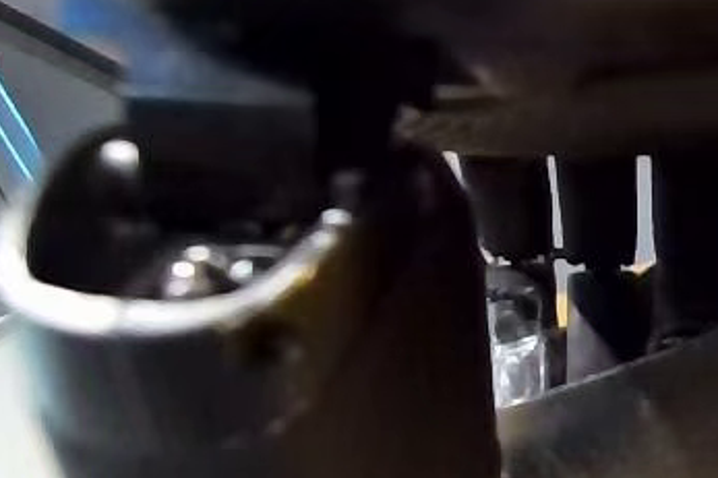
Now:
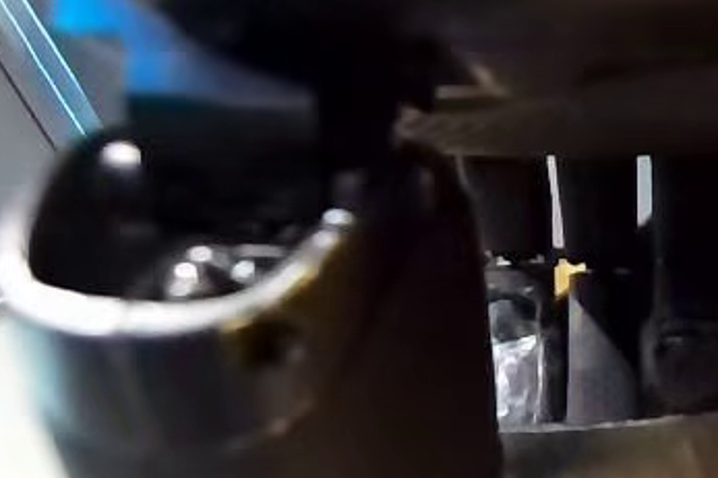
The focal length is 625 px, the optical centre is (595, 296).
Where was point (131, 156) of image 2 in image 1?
on the gripper
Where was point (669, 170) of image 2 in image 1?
on the gripper
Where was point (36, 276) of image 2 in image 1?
on the gripper
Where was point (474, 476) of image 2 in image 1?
on the gripper
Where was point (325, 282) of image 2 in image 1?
on the gripper
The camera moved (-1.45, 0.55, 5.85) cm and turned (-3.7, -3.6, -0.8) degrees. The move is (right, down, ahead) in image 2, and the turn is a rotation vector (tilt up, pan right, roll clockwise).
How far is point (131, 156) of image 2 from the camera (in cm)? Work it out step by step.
Same point in image 1: it moves with the camera, so can't triangulate
Depth ≈ 5.5 cm
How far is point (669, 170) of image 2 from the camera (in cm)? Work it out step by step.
Same point in image 1: it moves with the camera, so can't triangulate
Depth ≈ 10.1 cm
